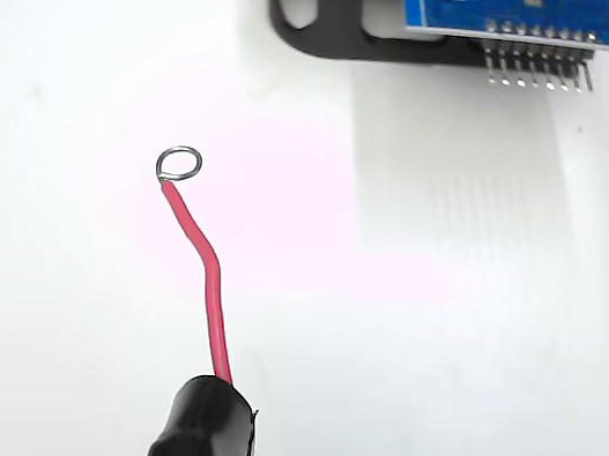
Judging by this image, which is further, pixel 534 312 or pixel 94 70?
pixel 94 70

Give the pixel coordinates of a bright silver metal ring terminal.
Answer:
(179, 162)

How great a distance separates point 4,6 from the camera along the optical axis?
0.395 metres

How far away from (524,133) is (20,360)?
0.761 feet

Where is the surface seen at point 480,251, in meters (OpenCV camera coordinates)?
(0.069, 0.009, 0.308)

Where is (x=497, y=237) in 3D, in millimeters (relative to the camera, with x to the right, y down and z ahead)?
(77, 4, 310)

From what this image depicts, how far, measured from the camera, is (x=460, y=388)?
28.1cm

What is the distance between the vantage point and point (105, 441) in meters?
0.277

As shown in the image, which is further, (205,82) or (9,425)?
(205,82)

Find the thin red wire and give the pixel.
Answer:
[214, 289]

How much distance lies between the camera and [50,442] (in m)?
0.278

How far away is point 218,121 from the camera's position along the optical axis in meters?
0.344

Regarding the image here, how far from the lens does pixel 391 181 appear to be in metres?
0.325

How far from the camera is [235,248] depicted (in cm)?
31.4

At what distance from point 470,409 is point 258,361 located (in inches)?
3.15

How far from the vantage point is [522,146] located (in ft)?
1.085

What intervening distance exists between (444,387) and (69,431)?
0.140m
